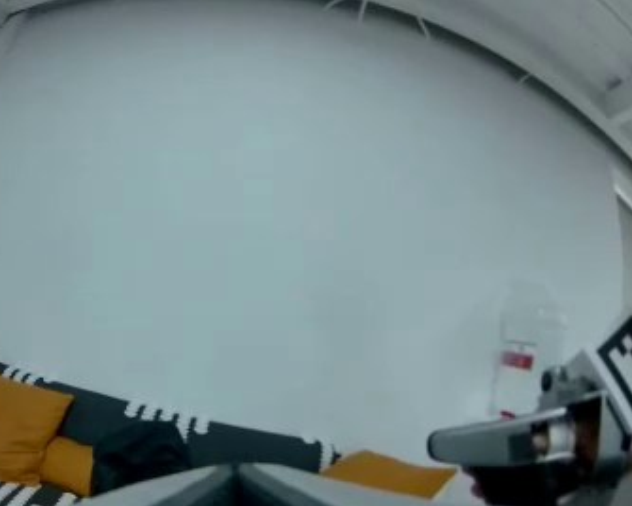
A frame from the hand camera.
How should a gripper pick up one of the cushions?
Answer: Pinch the soft fabric and lift gently.
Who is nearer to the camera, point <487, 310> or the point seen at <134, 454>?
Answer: the point seen at <134, 454>
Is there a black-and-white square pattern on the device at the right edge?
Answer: Yes, part of a black-and-white pattern shows there.
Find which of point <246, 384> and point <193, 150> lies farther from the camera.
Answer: point <193, 150>
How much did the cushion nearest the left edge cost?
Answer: Can't tell from the photo.
